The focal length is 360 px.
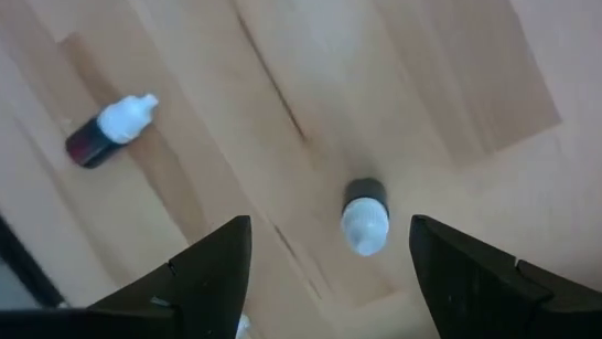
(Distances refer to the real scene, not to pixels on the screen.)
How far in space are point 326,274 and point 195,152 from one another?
0.088 m

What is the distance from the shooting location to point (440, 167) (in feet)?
0.507

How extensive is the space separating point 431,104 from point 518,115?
34 millimetres

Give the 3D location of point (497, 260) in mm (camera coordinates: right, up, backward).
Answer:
(41, -19, -74)

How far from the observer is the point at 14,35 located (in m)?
0.173

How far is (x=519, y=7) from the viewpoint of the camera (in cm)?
13.3

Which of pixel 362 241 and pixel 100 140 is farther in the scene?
pixel 100 140

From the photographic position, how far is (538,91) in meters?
0.139

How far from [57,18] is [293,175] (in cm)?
13.2

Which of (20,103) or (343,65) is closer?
(343,65)

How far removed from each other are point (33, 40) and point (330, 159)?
15.3 cm

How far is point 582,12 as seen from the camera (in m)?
0.129

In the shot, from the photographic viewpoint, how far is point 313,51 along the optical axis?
0.151 metres

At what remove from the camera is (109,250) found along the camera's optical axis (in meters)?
0.199

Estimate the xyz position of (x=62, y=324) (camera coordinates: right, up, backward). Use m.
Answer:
(-0.023, -0.015, -0.035)

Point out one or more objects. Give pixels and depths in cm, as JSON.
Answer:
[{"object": "small white-capped bottle", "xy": [365, 222], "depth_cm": 13.6}]

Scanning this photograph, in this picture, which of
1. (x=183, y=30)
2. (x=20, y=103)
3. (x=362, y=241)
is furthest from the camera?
(x=20, y=103)

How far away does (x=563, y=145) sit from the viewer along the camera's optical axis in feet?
0.469
